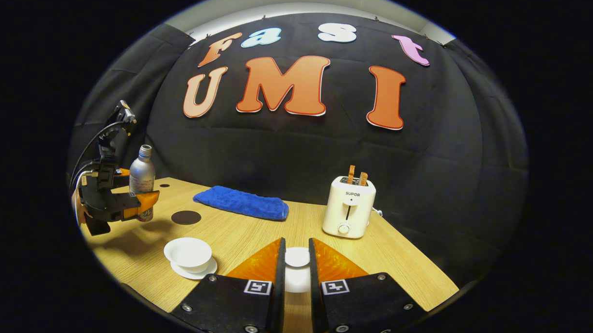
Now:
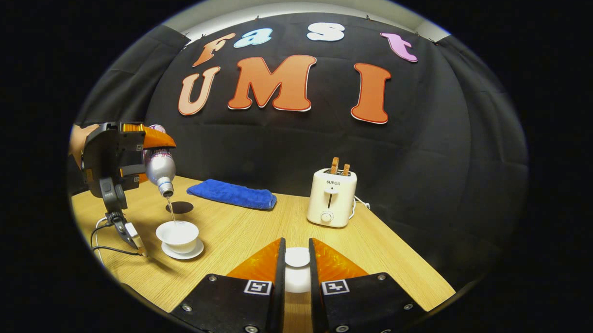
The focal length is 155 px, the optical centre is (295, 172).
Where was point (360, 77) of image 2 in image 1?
[375, 81]
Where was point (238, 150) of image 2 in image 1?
[247, 156]
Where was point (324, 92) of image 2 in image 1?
[339, 96]
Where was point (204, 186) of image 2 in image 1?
[212, 193]
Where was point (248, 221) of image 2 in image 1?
[262, 233]
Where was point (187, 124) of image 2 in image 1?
[193, 128]
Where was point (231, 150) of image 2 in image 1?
[240, 156]
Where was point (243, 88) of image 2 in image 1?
[253, 89]
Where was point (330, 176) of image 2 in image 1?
[348, 186]
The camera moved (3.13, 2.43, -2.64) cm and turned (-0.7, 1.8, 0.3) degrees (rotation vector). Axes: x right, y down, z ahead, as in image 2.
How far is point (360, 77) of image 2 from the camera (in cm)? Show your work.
In image 1: (375, 81)
Lens distortion: too large to triangulate
Depth by eye ≈ 48.1 cm
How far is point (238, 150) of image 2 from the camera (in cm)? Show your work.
In image 1: (247, 156)
Lens distortion: small
Without the rotation = (247, 156) rotated by (0.7, -1.8, -0.3) degrees = (241, 154)
Disparity in y = 154 - 150 = 4 px, too small to triangulate
Depth by eye ≈ 64.1 cm
